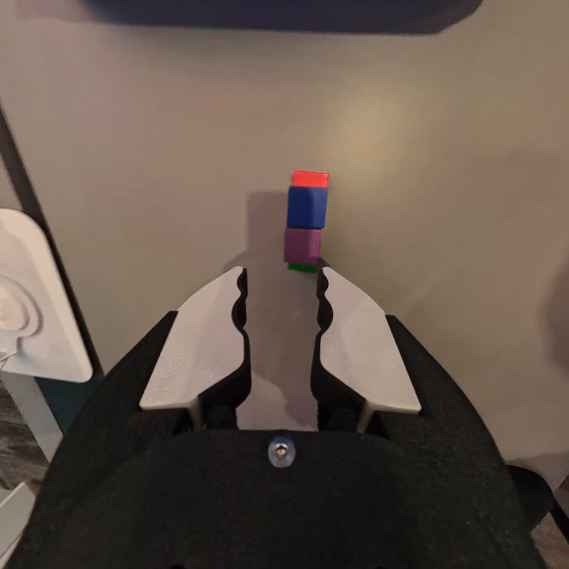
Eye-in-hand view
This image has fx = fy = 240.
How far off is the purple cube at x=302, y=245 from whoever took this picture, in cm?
16.5 centimeters

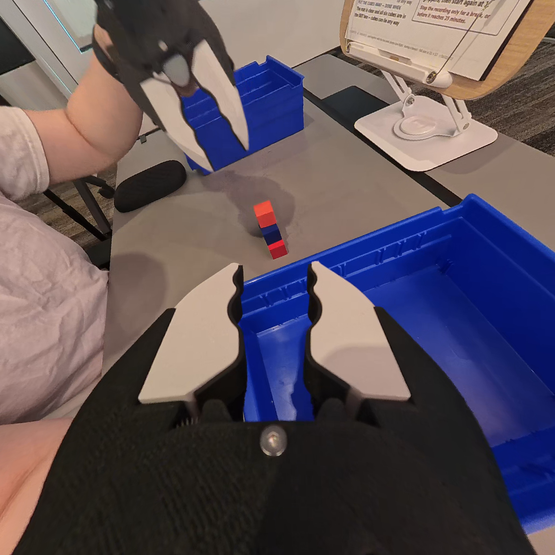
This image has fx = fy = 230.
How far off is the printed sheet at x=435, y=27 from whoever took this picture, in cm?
28.8 centimeters

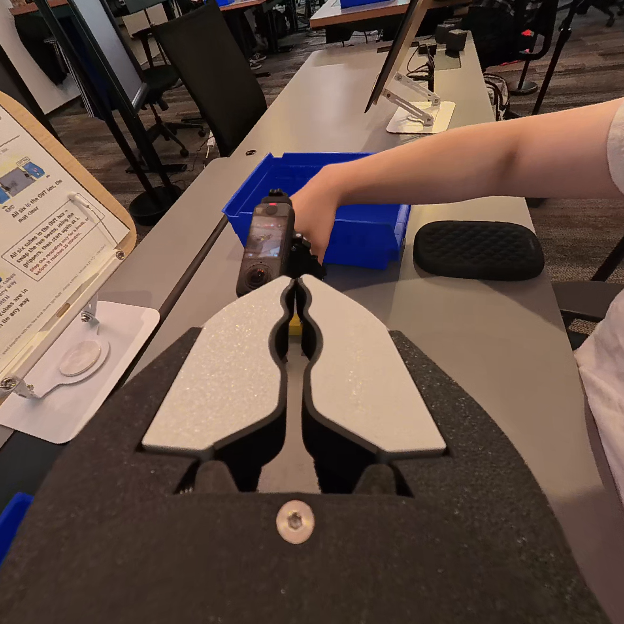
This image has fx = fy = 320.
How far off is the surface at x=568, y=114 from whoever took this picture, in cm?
32.8 centimeters

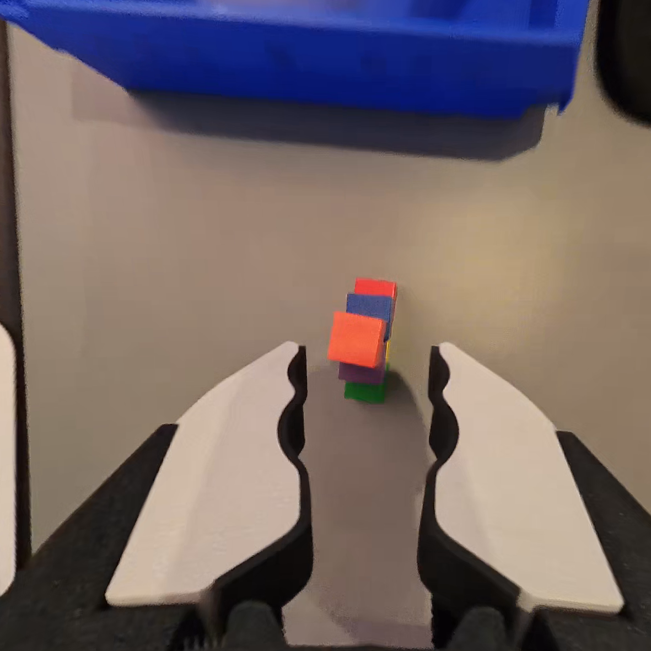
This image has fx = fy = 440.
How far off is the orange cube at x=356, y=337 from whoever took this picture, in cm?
22.9 centimeters

